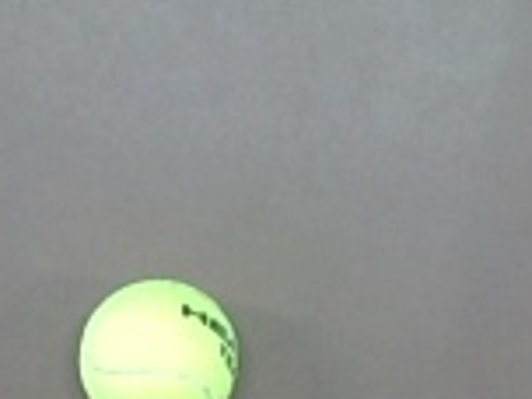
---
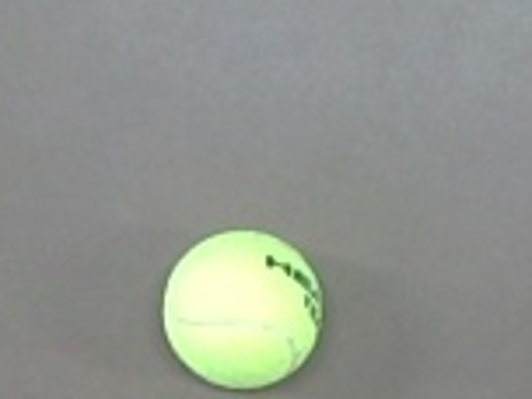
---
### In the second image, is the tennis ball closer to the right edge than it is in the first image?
yes

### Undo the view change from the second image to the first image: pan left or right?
left

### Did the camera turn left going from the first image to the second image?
yes

